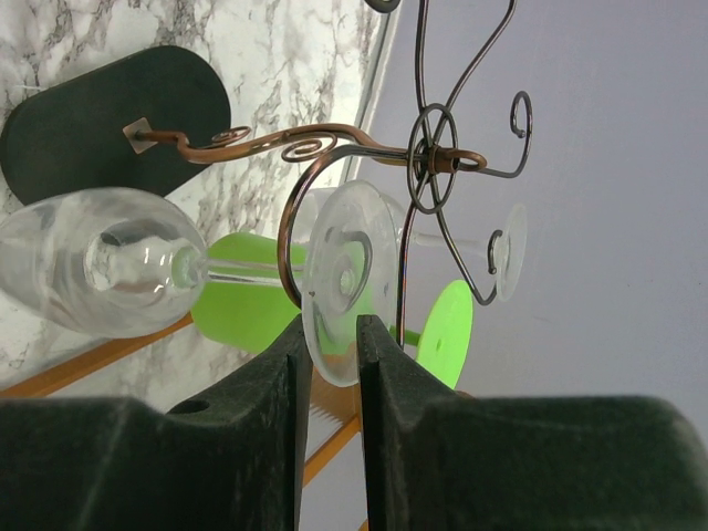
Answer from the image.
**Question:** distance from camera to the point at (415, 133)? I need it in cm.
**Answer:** 20.6 cm

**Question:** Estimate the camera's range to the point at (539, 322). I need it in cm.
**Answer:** 53.3 cm

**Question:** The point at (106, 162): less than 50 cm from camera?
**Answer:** yes

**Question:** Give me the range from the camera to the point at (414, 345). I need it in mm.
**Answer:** 212 mm

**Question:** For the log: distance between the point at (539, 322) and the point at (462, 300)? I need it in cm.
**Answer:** 33.5 cm

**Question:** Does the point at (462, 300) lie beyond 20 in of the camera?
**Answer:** no

